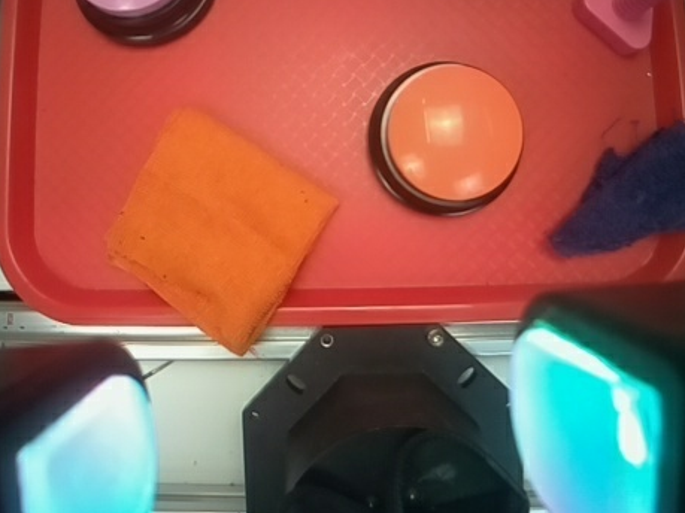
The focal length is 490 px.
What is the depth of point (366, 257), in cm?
28.5
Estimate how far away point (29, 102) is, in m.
0.281
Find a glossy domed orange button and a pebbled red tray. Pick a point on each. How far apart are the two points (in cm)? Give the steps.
Glossy domed orange button: at (452, 136), depth: about 25.5 cm
Pebbled red tray: at (318, 8), depth: about 29.1 cm
Difference across the image: about 10.8 cm
Depth difference = 29.1 - 25.5 = 3.6 cm
Distance = sqrt(difference across the image^2 + depth difference^2) = sqrt(10.8^2 + 3.6^2) = 11.4 cm
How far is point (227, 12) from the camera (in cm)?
29.0
